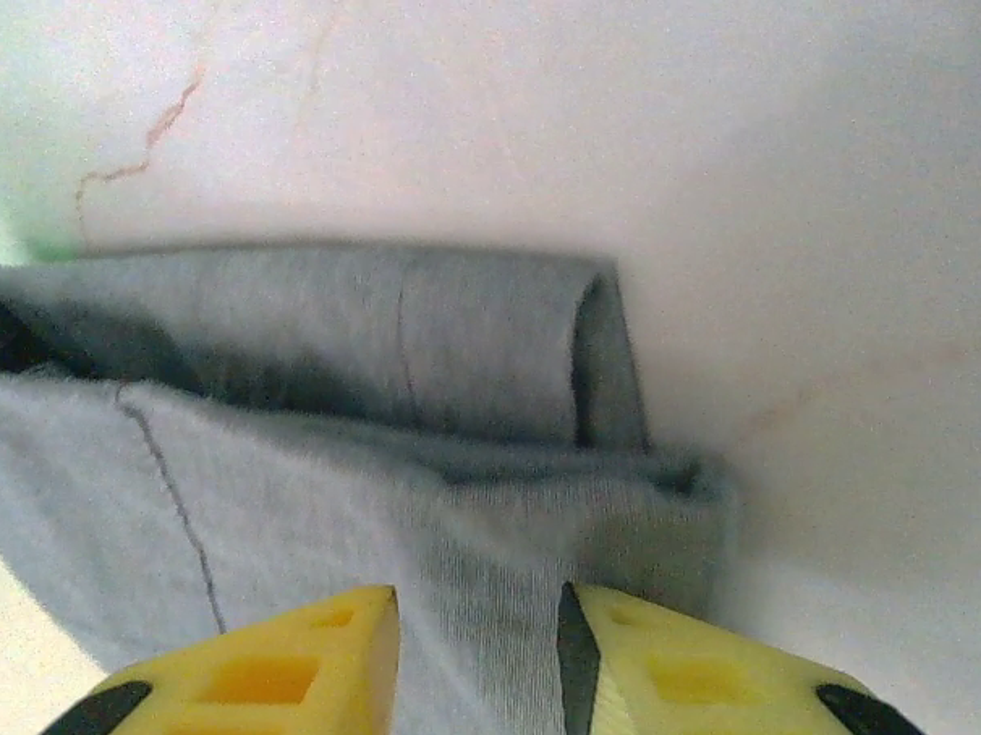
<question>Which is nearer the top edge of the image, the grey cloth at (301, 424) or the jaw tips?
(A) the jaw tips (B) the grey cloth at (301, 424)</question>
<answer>(B)</answer>
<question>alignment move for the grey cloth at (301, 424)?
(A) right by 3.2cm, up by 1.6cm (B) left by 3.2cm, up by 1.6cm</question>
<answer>(B)</answer>
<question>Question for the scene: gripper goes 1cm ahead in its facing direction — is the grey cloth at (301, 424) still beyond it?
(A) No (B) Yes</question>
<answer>(B)</answer>
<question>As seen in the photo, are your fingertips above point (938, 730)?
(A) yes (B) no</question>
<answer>(A)</answer>
